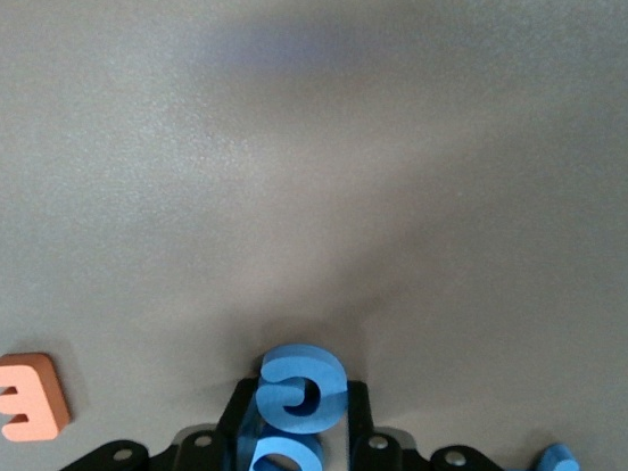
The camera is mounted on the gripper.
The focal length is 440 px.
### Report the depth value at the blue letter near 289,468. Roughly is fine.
6 in

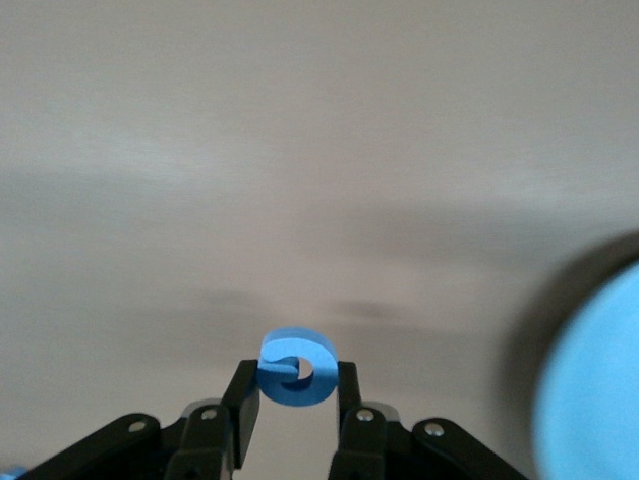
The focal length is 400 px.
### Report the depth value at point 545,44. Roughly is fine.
8 in

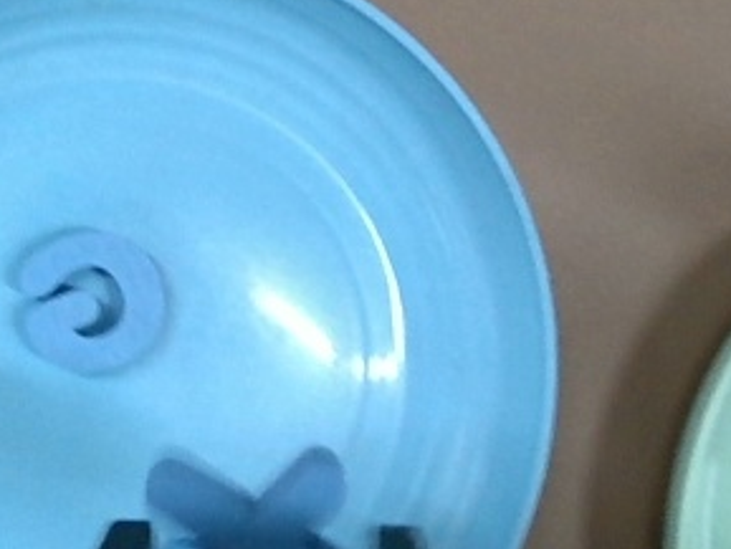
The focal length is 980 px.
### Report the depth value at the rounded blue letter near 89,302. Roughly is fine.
9 in

